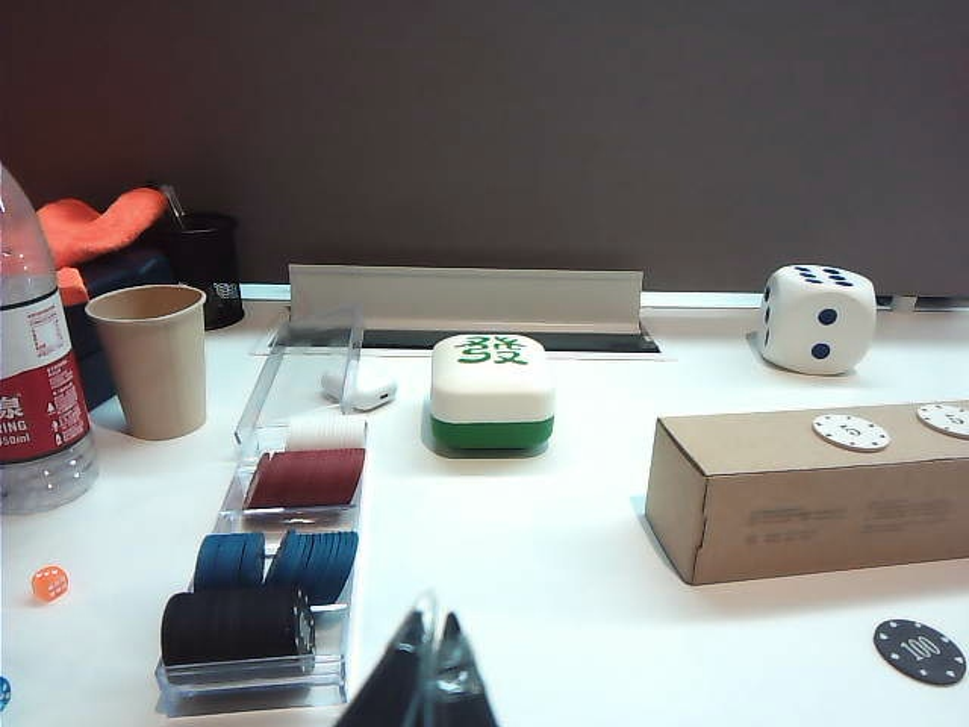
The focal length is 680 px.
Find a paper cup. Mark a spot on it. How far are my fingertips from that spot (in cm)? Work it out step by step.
Where the fingertips would meet: at (430, 640), depth ≈ 9.5 cm
Paper cup: at (147, 358), depth ≈ 46.0 cm
Ahead = object depth - fingertip depth = 46.0 - 9.5 = 36.5 cm
Right of the fingertips ≈ -22.4 cm
Down from the fingertips ≈ -4.3 cm
Straight-line distance = √(ahead² + right² + down²) = √(36.5² + (-22.4)² + (-4.3)²) = 43.0 cm
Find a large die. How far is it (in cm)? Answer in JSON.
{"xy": [818, 318], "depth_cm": 60.3}
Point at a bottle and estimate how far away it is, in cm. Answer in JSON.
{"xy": [35, 380], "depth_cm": 38.0}
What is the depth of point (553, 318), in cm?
73.5
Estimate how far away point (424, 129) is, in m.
0.681
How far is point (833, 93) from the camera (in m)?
0.679
